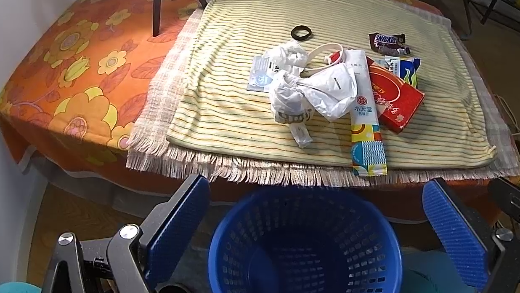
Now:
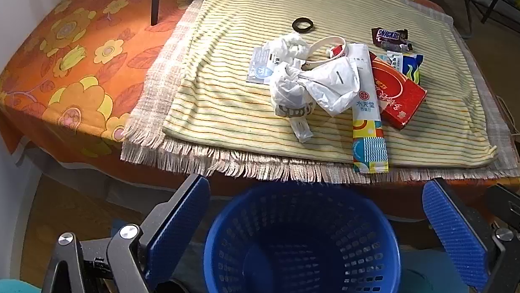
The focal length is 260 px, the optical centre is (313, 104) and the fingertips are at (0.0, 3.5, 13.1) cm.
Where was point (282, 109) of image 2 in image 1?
[282, 116]
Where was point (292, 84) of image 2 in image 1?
[291, 92]
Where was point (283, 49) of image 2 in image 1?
[282, 57]
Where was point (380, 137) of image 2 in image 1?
[378, 141]
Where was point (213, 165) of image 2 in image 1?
[215, 171]
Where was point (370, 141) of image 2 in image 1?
[369, 144]
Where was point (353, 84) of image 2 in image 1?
[350, 89]
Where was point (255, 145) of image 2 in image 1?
[256, 151]
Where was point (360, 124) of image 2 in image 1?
[358, 128]
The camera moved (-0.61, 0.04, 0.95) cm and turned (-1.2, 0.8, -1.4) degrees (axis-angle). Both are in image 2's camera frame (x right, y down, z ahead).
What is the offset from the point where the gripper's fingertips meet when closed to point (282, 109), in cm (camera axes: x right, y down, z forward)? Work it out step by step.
Same point in image 1: (282, 116)
Lens distortion: small
Corrected for the turn = (282, 116) rotated by (1.2, -0.8, 1.4) degrees = (278, 110)
Parallax in x = 278 − 282 = -4 px, too small to triangulate
Estimated depth ≈ 29.6 cm
Right of the camera = (x − centre x) × depth / focal length = (282 − 313) × 29.6 / 260 = -3.5 cm
Down from the camera = (y − centre y) × depth / focal length = (109 − 104) × 29.6 / 260 = 0.6 cm
Offset = (right, down, depth) − fingertips = (-3.5, 0.6, 29.6) − (0.0, 3.5, 13.1) = (-3.5, -2.9, 16.5) cm
Between the fingers? no
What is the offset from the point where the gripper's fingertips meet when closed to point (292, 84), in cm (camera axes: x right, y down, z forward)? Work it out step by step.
Same point in image 1: (291, 92)
Lens distortion: small
Corrected for the turn = (291, 92) rotated by (1.2, -0.8, 1.4) degrees = (288, 86)
Parallax in x = 288 − 292 = -4 px, too small to triangulate
Estimated depth ≈ 28.8 cm
Right of the camera = (x − centre x) × depth / focal length = (292 − 313) × 28.8 / 260 = -2.3 cm
Down from the camera = (y − centre y) × depth / focal length = (84 − 104) × 28.8 / 260 = -2.2 cm
Offset = (right, down, depth) − fingertips = (-2.3, -2.2, 28.8) − (0.0, 3.5, 13.1) = (-2.3, -5.7, 15.7) cm
Between the fingers? no
